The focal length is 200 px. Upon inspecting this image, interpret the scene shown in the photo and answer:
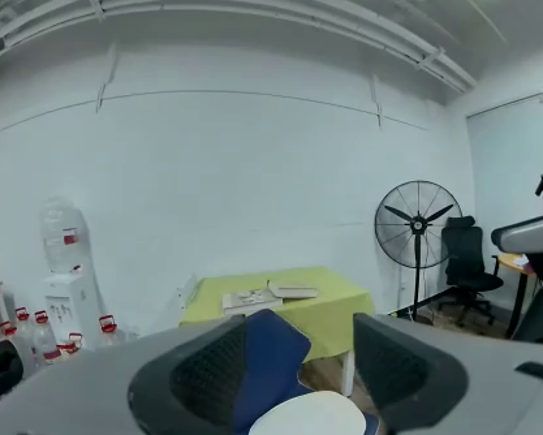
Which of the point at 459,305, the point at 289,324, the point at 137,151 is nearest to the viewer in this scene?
the point at 289,324

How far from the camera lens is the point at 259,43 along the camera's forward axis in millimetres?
1518

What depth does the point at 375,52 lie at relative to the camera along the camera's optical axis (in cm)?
176.0

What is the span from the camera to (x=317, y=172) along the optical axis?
160.6cm

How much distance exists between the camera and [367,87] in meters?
1.721

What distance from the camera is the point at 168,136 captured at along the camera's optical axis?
1395mm

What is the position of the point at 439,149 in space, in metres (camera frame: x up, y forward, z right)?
(0.911, 1.920, 2.146)

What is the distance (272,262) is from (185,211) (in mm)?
762

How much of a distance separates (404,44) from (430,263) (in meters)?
2.218

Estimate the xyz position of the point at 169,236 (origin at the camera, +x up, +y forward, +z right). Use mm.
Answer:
(-137, 1404, -751)

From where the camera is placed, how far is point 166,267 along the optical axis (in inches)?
54.98

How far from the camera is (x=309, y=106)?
1.596m

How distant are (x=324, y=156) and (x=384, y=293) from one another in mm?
1506

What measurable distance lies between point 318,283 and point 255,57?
6.382 feet

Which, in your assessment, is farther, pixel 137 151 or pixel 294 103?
pixel 294 103

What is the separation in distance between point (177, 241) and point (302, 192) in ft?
3.397

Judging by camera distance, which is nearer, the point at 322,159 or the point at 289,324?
the point at 289,324

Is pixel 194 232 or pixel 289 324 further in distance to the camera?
pixel 194 232

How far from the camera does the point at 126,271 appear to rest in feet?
4.402

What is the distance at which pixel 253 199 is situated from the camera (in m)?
1.512

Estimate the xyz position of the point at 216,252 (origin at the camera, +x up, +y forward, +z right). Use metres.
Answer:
(-0.257, 1.463, -0.412)

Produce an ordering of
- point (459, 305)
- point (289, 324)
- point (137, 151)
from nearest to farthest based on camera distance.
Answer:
1. point (289, 324)
2. point (137, 151)
3. point (459, 305)

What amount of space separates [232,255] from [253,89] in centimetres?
137.7
